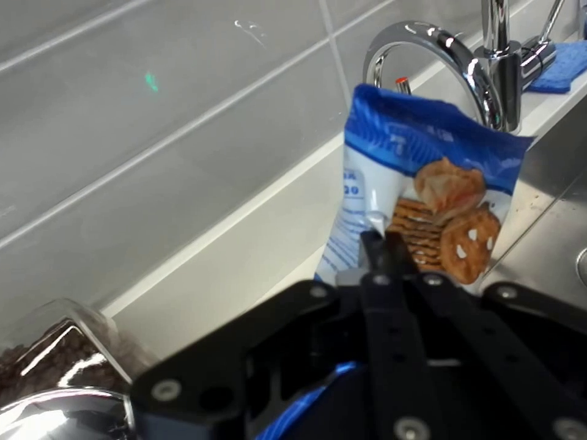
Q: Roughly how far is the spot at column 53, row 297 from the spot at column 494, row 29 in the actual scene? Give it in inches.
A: The distance is about 22.0 in.
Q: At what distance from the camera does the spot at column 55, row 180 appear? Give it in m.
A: Approximately 0.358 m.
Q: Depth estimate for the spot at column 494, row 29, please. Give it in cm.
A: Estimated at 53.9 cm.
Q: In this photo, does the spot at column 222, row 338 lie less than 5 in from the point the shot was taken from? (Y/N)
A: Y.
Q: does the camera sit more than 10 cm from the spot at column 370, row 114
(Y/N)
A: Y.
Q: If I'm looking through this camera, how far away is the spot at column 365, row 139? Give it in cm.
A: It's roughly 16.3 cm from the lens.
